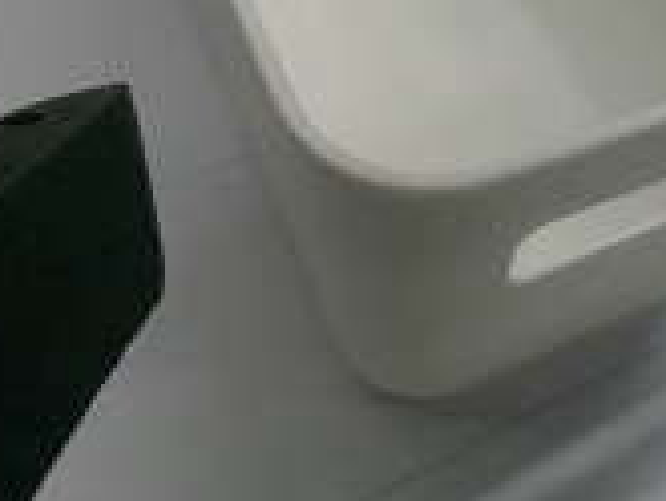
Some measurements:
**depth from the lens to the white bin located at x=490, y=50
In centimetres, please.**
I'd say 24.7 centimetres.

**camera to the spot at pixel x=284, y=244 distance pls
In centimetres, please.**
22.2 centimetres or so.

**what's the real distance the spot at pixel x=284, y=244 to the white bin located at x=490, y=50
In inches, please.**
My estimate is 3.2 inches.

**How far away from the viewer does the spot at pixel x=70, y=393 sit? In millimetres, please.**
It's roughly 82 millimetres from the lens.

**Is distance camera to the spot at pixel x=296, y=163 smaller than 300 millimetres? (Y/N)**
Y.

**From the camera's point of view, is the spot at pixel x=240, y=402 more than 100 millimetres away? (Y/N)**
Y.

